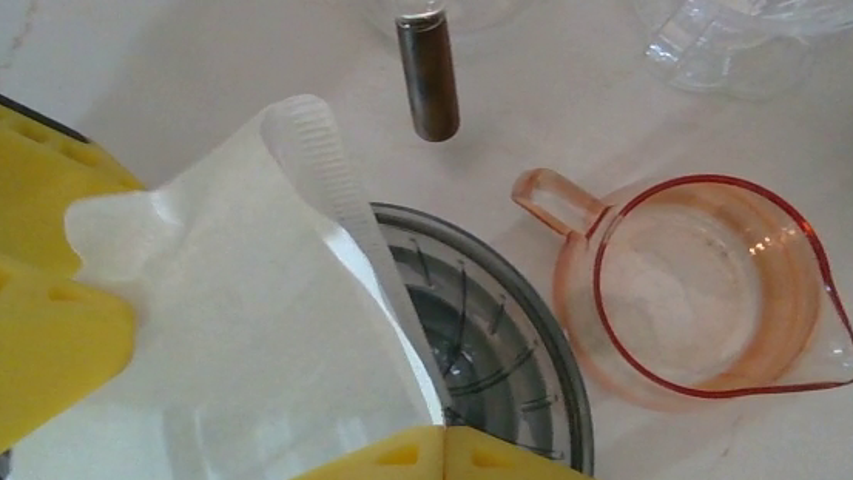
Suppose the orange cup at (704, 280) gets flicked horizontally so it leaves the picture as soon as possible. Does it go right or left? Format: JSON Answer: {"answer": "right"}
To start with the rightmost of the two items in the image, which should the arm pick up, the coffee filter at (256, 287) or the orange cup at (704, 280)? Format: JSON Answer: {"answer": "the orange cup"}
